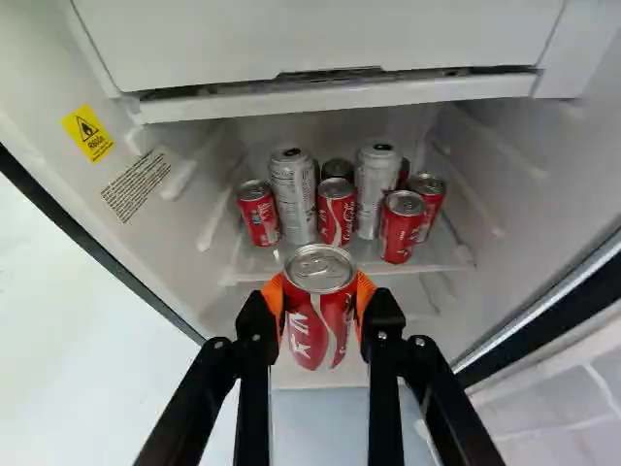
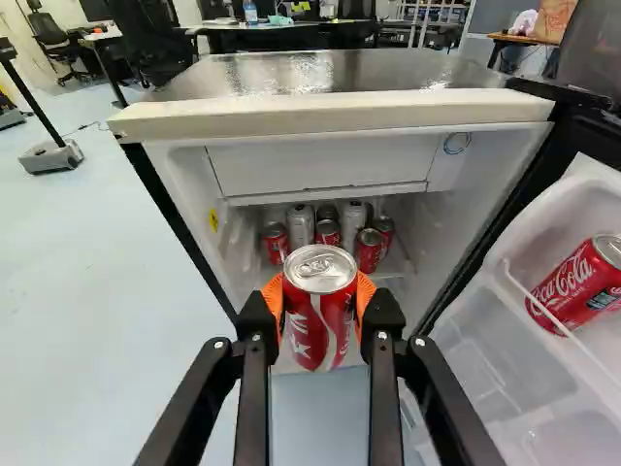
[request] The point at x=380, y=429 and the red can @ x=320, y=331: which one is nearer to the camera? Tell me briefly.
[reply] Pretty sure it's the point at x=380, y=429.
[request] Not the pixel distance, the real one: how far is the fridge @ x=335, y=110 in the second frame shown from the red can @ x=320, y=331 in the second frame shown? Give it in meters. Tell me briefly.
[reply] I get 0.193 m.
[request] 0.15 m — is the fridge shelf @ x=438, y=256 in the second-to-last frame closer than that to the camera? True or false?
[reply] false
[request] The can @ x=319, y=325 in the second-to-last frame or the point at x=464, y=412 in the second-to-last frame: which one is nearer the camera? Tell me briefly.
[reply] The point at x=464, y=412 in the second-to-last frame sits closer.
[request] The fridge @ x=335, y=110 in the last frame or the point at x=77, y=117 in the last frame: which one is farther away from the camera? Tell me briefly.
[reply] I'd go with the point at x=77, y=117 in the last frame.
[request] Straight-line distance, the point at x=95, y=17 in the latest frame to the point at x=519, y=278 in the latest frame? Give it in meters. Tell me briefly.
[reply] It comes to 3.686 m.
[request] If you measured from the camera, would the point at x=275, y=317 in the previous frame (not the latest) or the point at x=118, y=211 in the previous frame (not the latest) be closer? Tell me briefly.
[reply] It looks like the point at x=275, y=317 in the previous frame (not the latest) is nearer.
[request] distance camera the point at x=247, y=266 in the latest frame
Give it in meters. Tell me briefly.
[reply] 0.487 m, roughly.
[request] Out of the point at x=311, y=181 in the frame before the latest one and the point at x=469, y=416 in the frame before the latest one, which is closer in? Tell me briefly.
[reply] The point at x=469, y=416 in the frame before the latest one is nearer.
